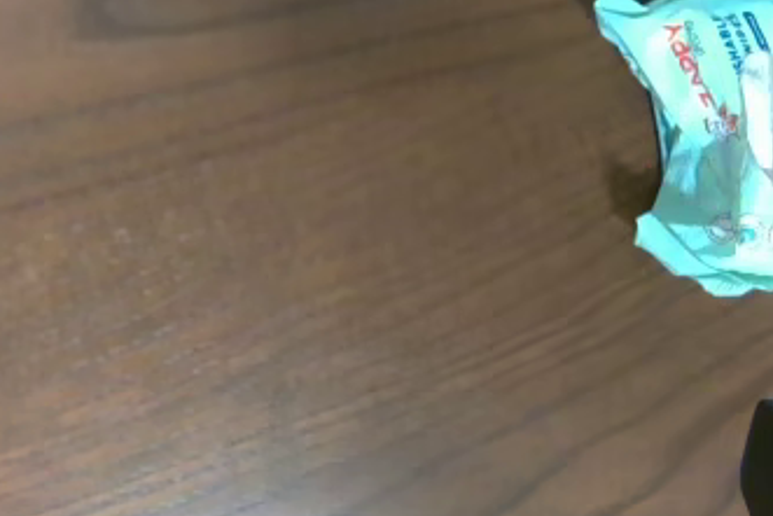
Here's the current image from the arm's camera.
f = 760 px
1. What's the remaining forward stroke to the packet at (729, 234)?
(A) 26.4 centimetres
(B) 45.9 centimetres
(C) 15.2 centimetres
(C) 15.2 centimetres
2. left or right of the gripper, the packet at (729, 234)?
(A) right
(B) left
(A) right
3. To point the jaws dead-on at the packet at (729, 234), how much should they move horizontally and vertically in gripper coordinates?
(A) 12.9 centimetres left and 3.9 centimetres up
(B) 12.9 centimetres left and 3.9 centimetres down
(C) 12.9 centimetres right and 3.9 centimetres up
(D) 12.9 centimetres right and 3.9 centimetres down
(D) 12.9 centimetres right and 3.9 centimetres down
